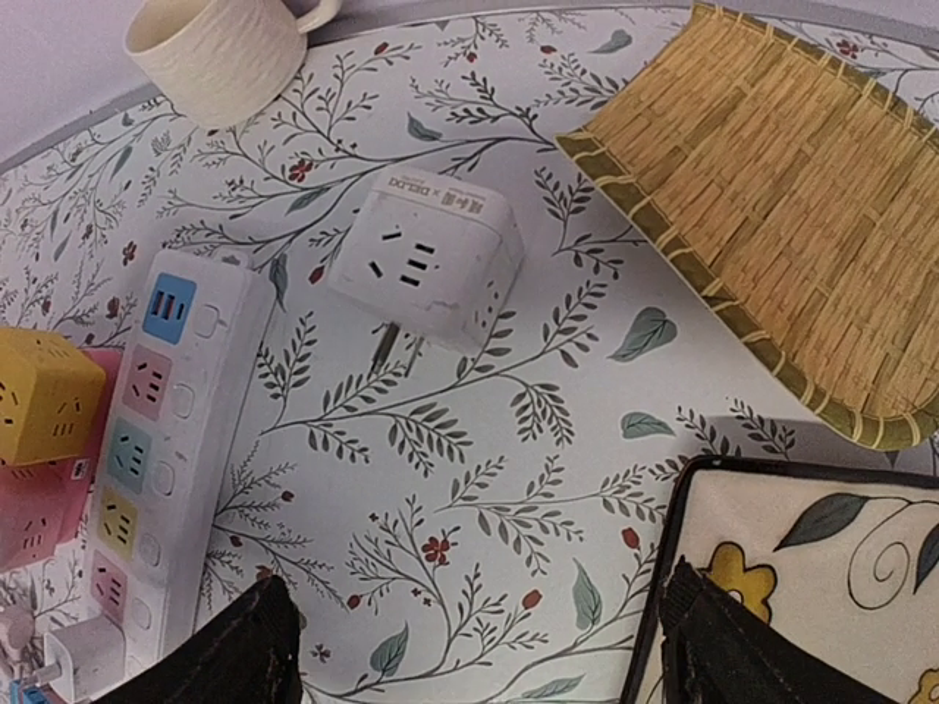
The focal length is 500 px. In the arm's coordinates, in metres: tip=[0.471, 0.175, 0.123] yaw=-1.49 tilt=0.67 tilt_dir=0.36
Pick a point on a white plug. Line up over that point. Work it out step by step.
White plug: pixel (429, 260)
Spot straight below the gripper: (534, 522)
Gap right in the picture ≈ -0.027 m
Gap up in the picture ≈ 0.098 m
Picture right, in the arm's axes = (cos(yaw), sin(yaw)) = (cos(-1.49), sin(-1.49)) = (0.081, -0.997)
Picture up, in the arm's axes = (-sin(yaw), cos(yaw)) = (0.997, 0.081)
Move = gap right × picture right + gap up × picture up = -0.027 × (0.081, -0.997) + 0.098 × (0.997, 0.081) = (0.096, 0.035) m
Target = tip + move = (0.471, 0.175) + (0.096, 0.035) = (0.567, 0.210) m
Distance to move = √(0.096² + 0.035²) = 0.102 m
Lined up before moving (within 0.02 m)? 0.102 ≥ 0.02, so no
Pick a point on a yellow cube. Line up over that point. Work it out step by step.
Yellow cube: pixel (50, 385)
Spot straight below the gripper: (534, 522)
Gap right in the picture ≈ -0.231 m
Gap up in the picture ≈ 0.058 m
Picture right, in the arm's axes = (cos(yaw), sin(yaw)) = (cos(-1.49), sin(-1.49)) = (0.081, -0.997)
Picture up, in the arm's axes = (-sin(yaw), cos(yaw)) = (0.997, 0.081)
Move = gap right × picture right + gap up × picture up = -0.231 × (0.081, -0.997) + 0.058 × (0.997, 0.081) = (0.039, 0.235) m
Target = tip + move = (0.471, 0.175) + (0.039, 0.235) = (0.510, 0.410) m
Distance to move = √(0.039² + 0.235²) = 0.238 m
Lined up before moving (within 0.02 m)? 0.238 ≥ 0.02, so no
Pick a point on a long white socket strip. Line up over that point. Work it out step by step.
Long white socket strip: pixel (203, 321)
Spot straight below the gripper: (534, 522)
Gap right in the picture ≈ -0.155 m
Gap up in the picture ≈ 0.094 m
Picture right, in the arm's axes = (cos(yaw), sin(yaw)) = (cos(-1.49), sin(-1.49)) = (0.081, -0.997)
Picture up, in the arm's axes = (-sin(yaw), cos(yaw)) = (0.997, 0.081)
Move = gap right × picture right + gap up × picture up = -0.155 × (0.081, -0.997) + 0.094 × (0.997, 0.081) = (0.081, 0.162) m
Target = tip + move = (0.471, 0.175) + (0.081, 0.162) = (0.552, 0.337) m
Distance to move = √(0.081² + 0.162²) = 0.181 m
Lined up before moving (within 0.02 m)? 0.181 ≥ 0.02, so no
